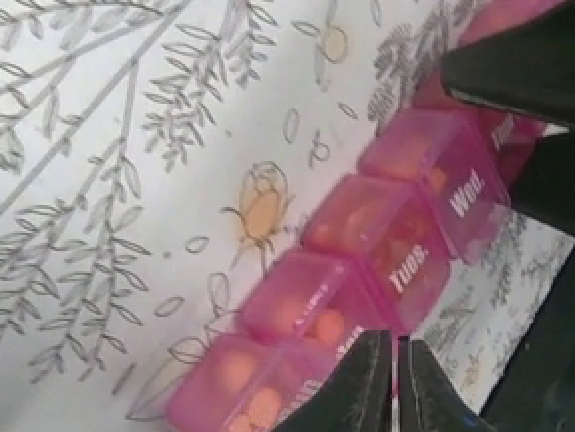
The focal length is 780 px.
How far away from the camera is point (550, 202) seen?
23.3 centimetres

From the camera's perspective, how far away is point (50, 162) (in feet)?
0.516

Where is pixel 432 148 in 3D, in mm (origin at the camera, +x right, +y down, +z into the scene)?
(39, -18, 208)

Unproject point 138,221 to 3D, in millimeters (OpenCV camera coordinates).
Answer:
(-31, 1, 173)

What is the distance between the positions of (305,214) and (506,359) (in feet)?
0.472

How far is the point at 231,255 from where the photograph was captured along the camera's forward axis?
0.194 m

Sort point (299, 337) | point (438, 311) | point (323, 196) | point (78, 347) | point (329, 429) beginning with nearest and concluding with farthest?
point (329, 429) < point (78, 347) < point (299, 337) < point (323, 196) < point (438, 311)

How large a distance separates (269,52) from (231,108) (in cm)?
1.7

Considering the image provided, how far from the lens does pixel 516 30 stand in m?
0.213

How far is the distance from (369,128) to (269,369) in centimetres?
7.8

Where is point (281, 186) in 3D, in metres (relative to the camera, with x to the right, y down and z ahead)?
(-0.001, -0.007, 0.202)

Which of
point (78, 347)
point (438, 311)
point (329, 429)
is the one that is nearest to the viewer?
point (329, 429)

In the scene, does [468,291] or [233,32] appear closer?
[233,32]

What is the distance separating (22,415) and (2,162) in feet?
0.166

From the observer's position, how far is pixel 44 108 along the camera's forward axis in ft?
0.508

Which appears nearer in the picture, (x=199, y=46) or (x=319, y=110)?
(x=199, y=46)

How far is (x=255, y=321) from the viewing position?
7.58 inches

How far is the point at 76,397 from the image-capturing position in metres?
0.170

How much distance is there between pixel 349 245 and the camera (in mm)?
196

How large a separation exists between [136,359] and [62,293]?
25 mm

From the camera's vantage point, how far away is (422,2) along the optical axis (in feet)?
0.755

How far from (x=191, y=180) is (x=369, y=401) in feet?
0.298
